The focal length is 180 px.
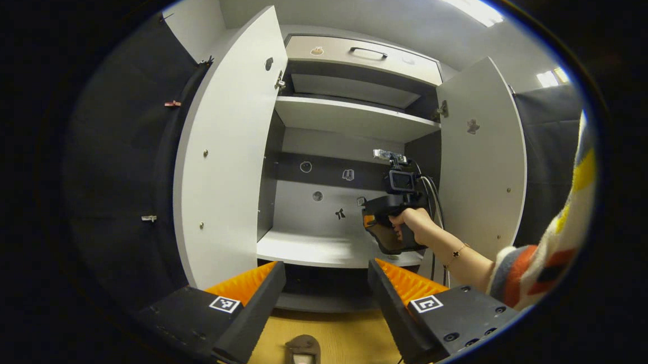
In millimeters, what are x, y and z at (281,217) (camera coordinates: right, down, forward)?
(-173, 162, 697)

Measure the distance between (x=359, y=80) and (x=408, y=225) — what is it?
54.4 centimetres

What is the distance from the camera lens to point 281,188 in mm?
694

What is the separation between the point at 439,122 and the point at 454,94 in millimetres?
120

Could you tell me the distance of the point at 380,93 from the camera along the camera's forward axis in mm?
597

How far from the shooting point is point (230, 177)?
26.8 cm

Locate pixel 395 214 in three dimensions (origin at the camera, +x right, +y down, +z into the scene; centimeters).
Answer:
(15.3, 8.0, 35.6)

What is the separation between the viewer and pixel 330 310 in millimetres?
410

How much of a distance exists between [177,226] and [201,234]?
0.147ft

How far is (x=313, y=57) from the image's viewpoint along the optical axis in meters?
0.424

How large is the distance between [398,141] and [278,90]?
528 millimetres

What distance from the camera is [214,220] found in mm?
222

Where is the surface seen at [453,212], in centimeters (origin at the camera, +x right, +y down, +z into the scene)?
(31.6, 8.8, 34.9)

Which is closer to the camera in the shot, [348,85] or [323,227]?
[348,85]

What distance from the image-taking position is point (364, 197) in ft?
2.327

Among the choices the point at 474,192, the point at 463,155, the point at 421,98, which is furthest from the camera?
the point at 421,98

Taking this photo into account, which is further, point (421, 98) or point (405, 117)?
point (421, 98)

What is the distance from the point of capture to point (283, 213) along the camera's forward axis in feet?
2.287

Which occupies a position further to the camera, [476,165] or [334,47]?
[334,47]

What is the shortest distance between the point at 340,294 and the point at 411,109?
86.3cm

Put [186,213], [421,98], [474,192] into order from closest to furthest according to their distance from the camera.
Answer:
[186,213] → [474,192] → [421,98]

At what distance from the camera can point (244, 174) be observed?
1.063 feet

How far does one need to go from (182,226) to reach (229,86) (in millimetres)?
219
